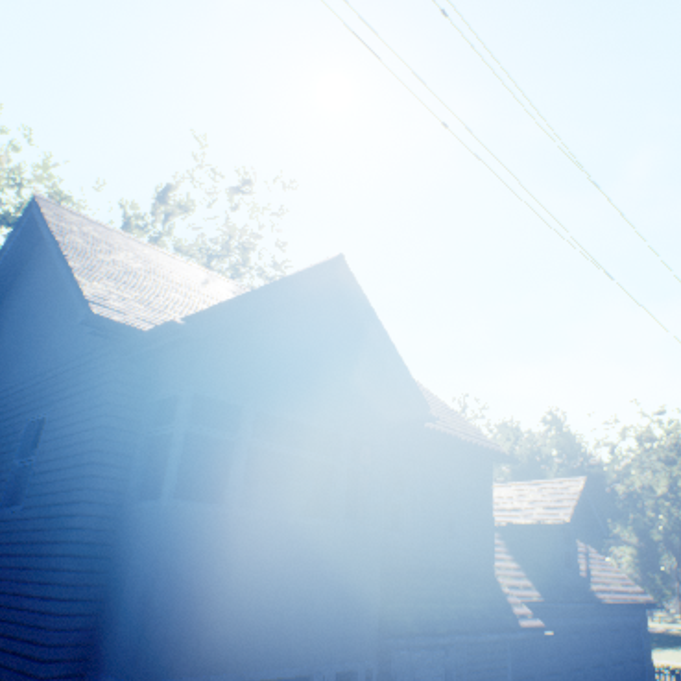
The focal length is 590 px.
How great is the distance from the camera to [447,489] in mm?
13828

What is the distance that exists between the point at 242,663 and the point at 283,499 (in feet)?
41.8

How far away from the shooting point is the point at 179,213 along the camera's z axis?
35.2 meters

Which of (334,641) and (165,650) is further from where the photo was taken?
(334,641)

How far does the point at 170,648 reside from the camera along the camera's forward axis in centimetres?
748

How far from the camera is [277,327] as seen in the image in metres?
9.73

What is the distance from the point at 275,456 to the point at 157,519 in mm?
8836

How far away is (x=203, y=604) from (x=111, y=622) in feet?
3.70

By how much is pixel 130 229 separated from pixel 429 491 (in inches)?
1092

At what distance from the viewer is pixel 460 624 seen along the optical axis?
11.4m

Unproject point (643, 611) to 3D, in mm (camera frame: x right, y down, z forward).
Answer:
(10662, 9520, 20385)

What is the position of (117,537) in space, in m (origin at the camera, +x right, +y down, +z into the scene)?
(-2.98, 2.66, 8.45)

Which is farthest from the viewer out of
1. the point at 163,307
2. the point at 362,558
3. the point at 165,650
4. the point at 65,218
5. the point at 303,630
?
the point at 65,218

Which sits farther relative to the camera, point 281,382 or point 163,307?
point 163,307

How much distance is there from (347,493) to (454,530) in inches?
195

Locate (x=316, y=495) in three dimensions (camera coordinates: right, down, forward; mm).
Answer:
(-361, 2594, 10135)

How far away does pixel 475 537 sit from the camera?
14279 millimetres

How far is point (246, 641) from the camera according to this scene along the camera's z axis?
8197 mm

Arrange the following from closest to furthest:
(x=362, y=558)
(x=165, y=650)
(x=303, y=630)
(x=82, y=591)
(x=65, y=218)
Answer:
(x=165, y=650), (x=82, y=591), (x=303, y=630), (x=362, y=558), (x=65, y=218)

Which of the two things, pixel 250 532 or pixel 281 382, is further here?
pixel 281 382

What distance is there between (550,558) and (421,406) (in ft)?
31.5

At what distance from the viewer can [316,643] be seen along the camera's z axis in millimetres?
8982

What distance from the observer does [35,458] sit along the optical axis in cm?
997
